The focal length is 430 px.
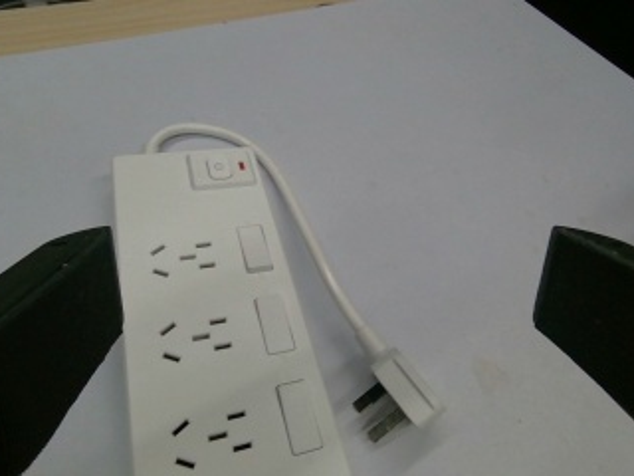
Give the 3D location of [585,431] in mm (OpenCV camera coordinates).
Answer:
(145, 105, 237)

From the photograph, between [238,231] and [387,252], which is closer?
[238,231]

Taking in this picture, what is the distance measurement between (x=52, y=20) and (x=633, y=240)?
51.2cm

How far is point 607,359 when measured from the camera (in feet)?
0.264

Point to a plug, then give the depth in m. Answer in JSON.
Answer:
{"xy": [395, 389], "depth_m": 0.196}

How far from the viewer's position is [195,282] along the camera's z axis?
0.213 metres

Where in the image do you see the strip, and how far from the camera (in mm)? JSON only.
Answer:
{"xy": [218, 328], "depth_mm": 202}

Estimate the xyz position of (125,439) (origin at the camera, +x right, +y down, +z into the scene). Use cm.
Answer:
(-8.6, 9.1, 18.9)

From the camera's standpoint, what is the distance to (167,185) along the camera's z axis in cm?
24.3

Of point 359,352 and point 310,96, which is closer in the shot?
point 359,352

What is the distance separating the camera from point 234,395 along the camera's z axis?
0.187 meters

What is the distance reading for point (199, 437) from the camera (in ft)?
0.572

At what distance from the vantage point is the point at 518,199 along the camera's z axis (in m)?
0.331

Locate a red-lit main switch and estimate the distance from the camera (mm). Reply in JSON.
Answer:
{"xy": [220, 167], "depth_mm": 256}

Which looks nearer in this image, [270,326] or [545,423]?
[270,326]

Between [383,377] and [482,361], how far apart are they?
0.081 m

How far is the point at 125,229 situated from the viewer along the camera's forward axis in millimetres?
222

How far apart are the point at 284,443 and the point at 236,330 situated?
0.054m

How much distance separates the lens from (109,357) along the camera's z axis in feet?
0.677

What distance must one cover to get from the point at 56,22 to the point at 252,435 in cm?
38.7
